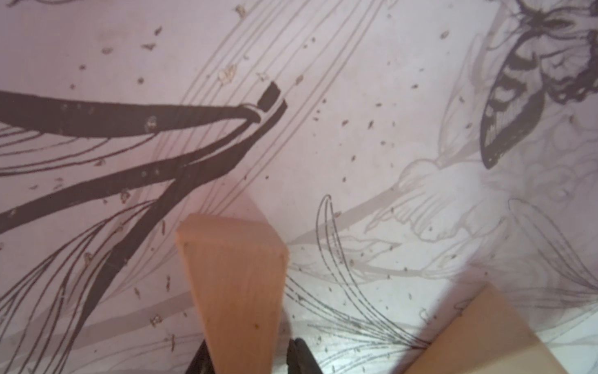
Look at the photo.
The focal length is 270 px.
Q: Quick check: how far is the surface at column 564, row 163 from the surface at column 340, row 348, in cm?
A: That's roughly 10.7 centimeters.
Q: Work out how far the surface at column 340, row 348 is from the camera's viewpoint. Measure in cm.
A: It's about 10.4 centimeters away.
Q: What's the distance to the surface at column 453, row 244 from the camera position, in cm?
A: Somewhere near 11.2 centimeters.
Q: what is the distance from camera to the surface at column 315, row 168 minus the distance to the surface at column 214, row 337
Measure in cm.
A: The surface at column 315, row 168 is 3.5 centimeters farther back.
